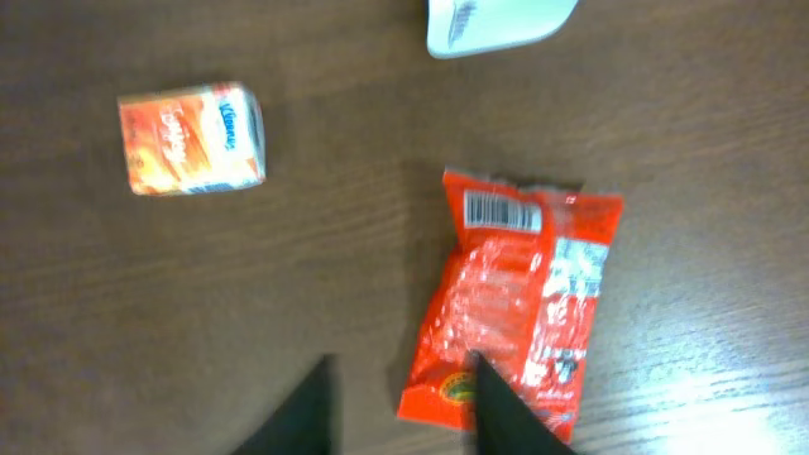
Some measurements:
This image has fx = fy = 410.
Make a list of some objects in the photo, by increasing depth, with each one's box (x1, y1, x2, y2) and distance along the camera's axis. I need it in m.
- red snack bag: [398, 172, 623, 442]; 0.231 m
- orange and white box: [119, 82, 265, 195]; 0.235 m

